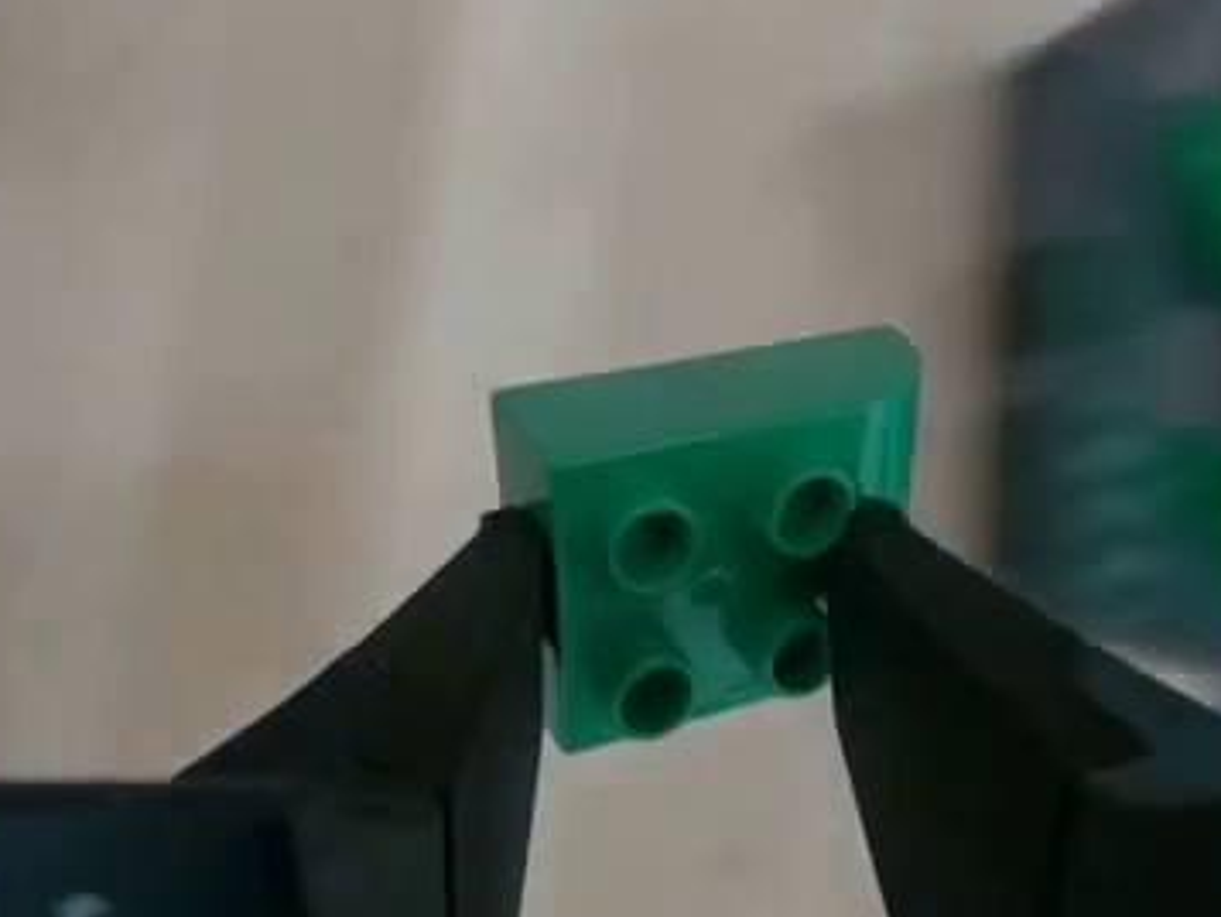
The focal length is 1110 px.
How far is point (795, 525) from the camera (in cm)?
10.0
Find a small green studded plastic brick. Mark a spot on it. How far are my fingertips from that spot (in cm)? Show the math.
Where the fingertips would meet: pixel (661, 556), depth ≈ 10.9 cm
Small green studded plastic brick: pixel (709, 532), depth ≈ 9.8 cm
Ahead = object depth − fingertip depth = 9.8 − 10.9 = -1.1 cm
Right of the fingertips ≈ 0.3 cm
Down from the fingertips ≈ -0.4 cm
Straight-line distance = √(ahead² + right² + down²) = √((-1.1)² + 0.3² + (-0.4)²) = 1.2 cm
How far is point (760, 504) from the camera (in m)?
0.098
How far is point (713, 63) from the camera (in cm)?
28.1
